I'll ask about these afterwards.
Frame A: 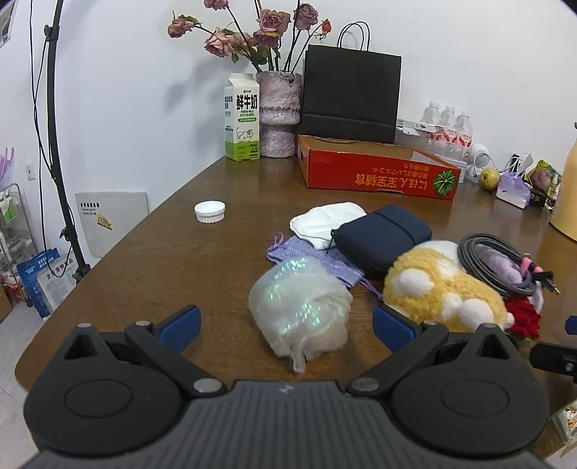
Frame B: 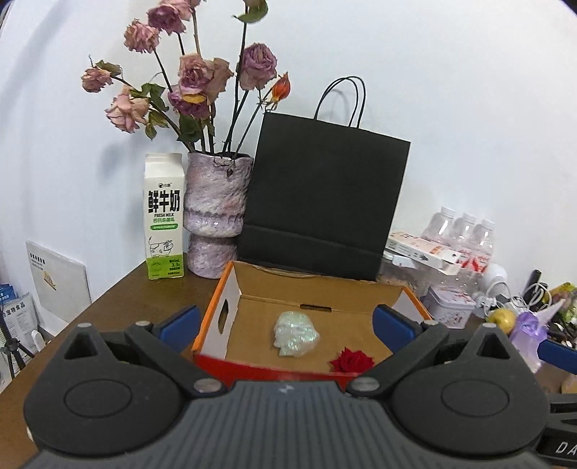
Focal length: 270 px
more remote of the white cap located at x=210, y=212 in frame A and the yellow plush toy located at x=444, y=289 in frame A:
The white cap.
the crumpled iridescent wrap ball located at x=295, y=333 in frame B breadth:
6.2 cm.
